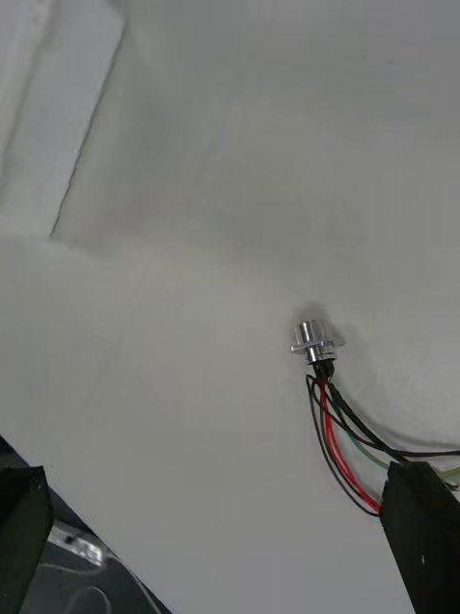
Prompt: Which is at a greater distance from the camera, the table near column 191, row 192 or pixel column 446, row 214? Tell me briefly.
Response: The table near column 191, row 192.

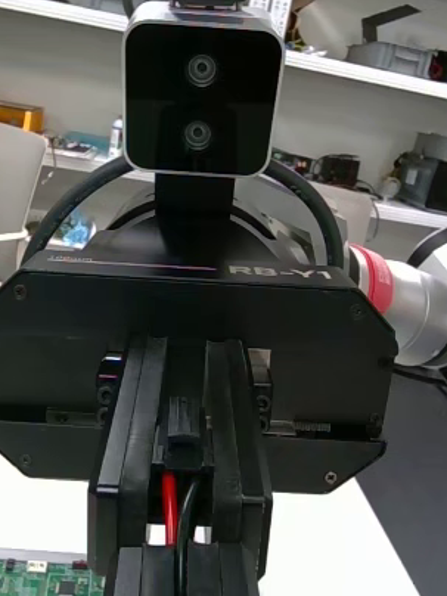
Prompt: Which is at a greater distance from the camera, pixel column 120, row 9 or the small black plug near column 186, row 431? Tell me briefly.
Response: Pixel column 120, row 9.

